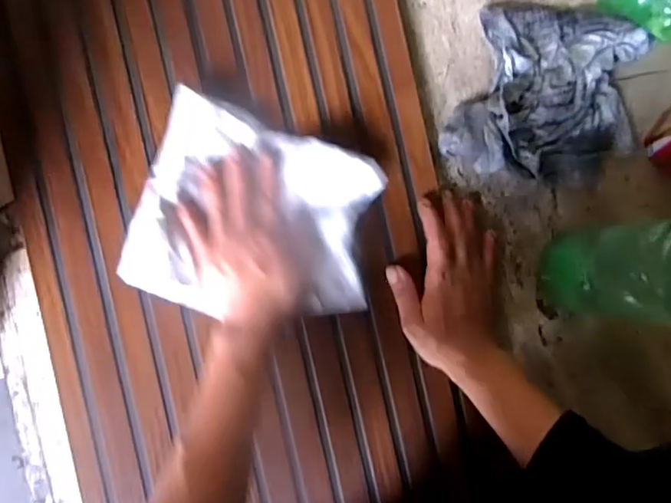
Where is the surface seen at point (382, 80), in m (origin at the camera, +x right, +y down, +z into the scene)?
(0.043, -0.158, 0.507)

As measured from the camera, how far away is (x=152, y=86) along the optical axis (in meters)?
0.49

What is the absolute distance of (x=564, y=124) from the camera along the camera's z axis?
52.2 cm

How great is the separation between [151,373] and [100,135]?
0.707ft

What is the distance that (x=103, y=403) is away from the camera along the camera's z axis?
19.01 inches

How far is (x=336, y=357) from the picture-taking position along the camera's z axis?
0.50 metres

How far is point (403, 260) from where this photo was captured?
1.650 ft

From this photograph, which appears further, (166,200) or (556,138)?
(556,138)

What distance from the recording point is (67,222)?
47.8 centimetres

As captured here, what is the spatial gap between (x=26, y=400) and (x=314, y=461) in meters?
0.26

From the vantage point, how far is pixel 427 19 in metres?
0.53

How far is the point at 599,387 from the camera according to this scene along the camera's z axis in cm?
54.2

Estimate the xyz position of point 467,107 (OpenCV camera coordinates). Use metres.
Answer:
(0.124, -0.135, 0.516)

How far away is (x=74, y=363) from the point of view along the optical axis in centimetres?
48.1

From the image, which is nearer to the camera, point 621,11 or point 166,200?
point 166,200

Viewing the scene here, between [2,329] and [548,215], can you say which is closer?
[2,329]

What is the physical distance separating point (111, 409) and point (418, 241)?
0.31 m

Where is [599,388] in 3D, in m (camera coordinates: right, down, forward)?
(0.261, 0.135, 0.542)

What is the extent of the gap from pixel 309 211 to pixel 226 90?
134 millimetres

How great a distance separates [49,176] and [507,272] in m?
0.43

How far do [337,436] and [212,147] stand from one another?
0.926 feet
